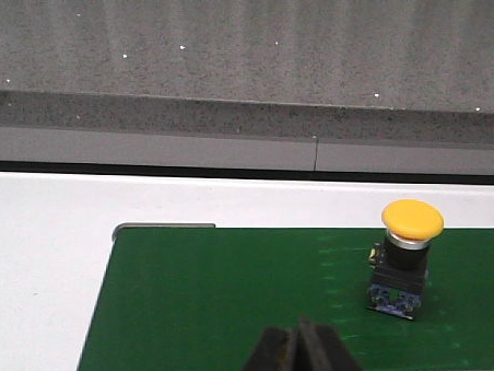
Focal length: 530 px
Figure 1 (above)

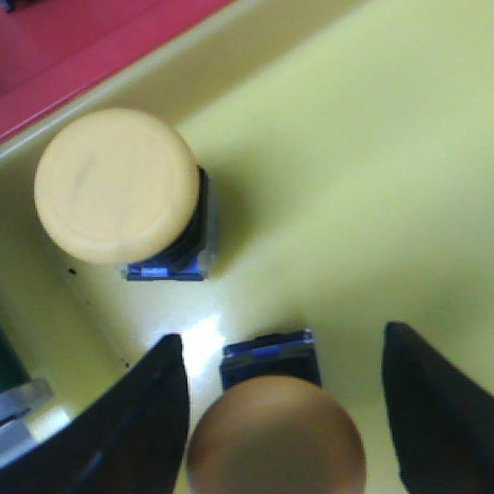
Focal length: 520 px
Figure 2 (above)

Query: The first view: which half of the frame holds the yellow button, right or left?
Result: Right.
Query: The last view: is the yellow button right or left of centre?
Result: Left.
